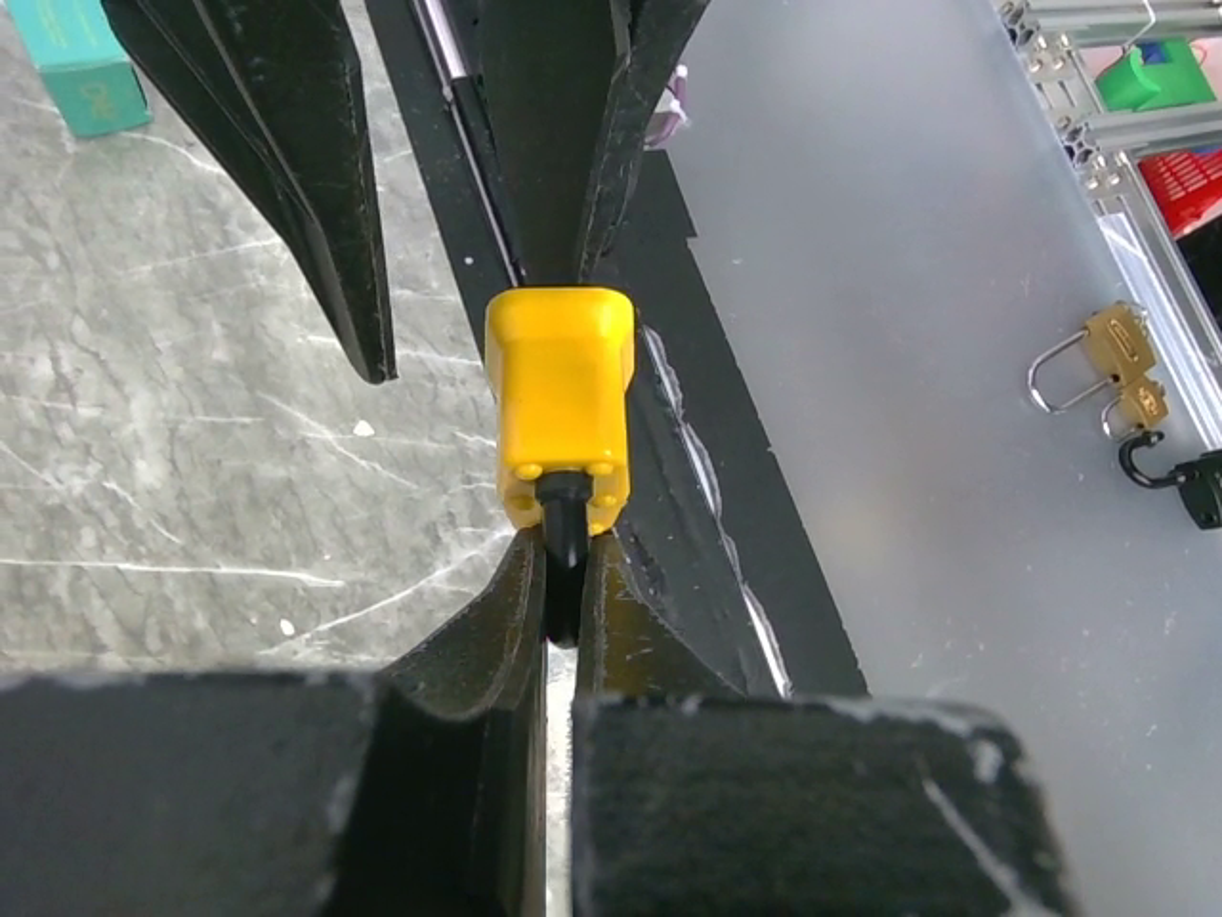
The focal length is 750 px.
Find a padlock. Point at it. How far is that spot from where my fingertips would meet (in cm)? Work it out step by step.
Where the fingertips would meet: at (578, 552), depth ≈ 14.9 cm
Padlock: at (1114, 339), depth ≈ 56.8 cm
Ahead = object depth − fingertip depth = 56.8 − 14.9 = 41.9 cm
Right of the fingertips ≈ 39.4 cm
Down from the fingertips ≈ -11.3 cm
Total distance = √(ahead² + right² + down²) = √(41.9² + 39.4² + (-11.3)²) = 58.6 cm
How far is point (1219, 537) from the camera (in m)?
0.567
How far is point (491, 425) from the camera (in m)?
0.417
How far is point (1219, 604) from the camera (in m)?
0.549
